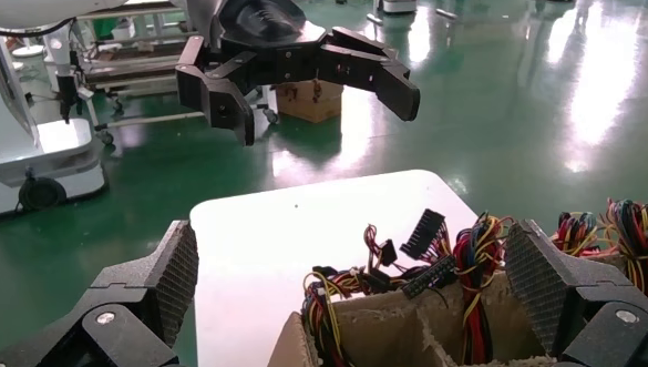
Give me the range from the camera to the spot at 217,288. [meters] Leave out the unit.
0.82

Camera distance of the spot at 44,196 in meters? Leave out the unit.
2.37

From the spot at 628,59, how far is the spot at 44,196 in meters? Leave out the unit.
4.80

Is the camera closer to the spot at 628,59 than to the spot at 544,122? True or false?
false

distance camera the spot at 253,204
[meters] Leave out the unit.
1.06

